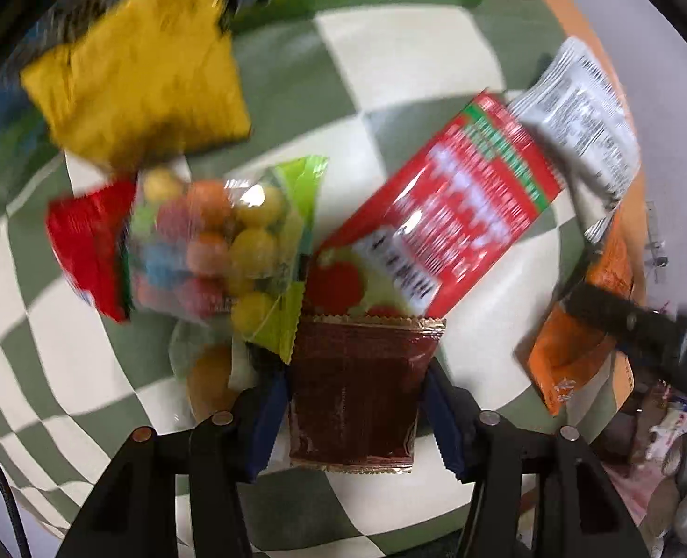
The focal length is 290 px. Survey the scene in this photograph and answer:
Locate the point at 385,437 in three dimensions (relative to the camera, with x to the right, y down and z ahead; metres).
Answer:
(0.017, 0.066, 0.105)

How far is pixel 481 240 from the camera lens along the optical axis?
0.345ft

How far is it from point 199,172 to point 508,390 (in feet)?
0.562

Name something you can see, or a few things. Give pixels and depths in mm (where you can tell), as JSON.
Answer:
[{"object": "dark brown sachet", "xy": [357, 390], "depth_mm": 103}, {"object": "red packet", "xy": [448, 218], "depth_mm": 104}, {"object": "white printed packet", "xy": [579, 115]}, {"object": "yellow pouch", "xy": [140, 77]}, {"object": "green-and-white checked cloth", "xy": [411, 49], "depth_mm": 93}]

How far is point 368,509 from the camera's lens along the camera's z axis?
0.416ft

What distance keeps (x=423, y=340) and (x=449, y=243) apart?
0.038 m

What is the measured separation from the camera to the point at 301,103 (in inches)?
3.76

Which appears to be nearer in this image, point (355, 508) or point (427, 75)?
point (427, 75)

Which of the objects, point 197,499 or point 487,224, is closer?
point 197,499

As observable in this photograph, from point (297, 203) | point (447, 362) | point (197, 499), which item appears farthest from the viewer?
point (447, 362)

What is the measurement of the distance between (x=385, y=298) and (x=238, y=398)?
63 mm

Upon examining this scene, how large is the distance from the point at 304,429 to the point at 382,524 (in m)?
0.103

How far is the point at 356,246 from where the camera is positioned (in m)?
0.104

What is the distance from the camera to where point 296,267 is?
0.092 meters

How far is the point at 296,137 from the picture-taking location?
99 mm

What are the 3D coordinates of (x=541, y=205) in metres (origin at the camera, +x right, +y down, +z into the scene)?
(0.090, -0.034, 0.105)

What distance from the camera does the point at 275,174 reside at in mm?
94

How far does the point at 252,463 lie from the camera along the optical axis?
60mm
